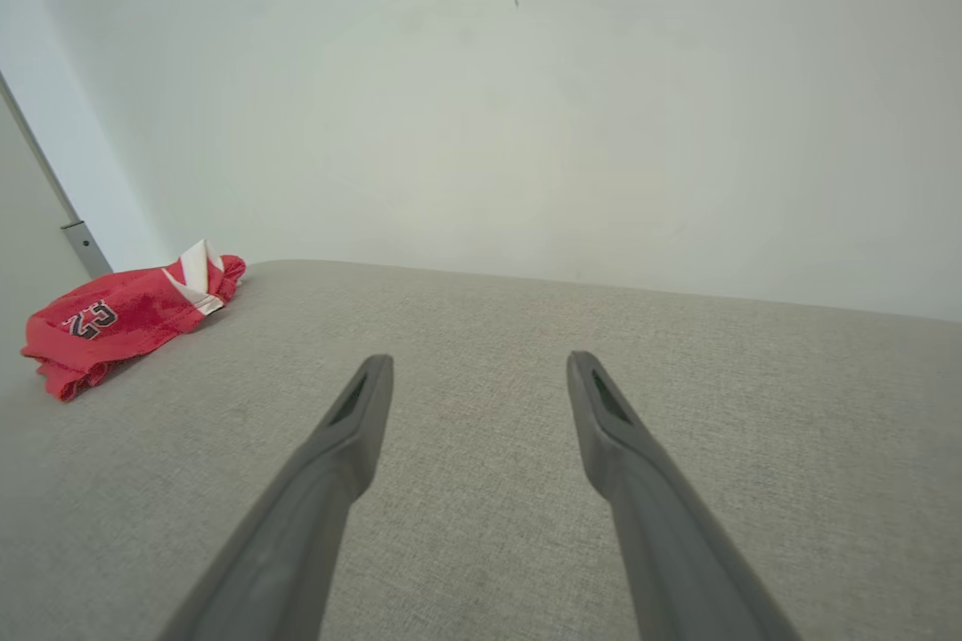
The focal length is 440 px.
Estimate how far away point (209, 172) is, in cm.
80.9
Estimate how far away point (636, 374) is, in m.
0.258
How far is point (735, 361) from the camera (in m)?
0.260
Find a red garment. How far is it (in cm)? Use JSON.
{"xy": [112, 321], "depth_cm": 35.7}
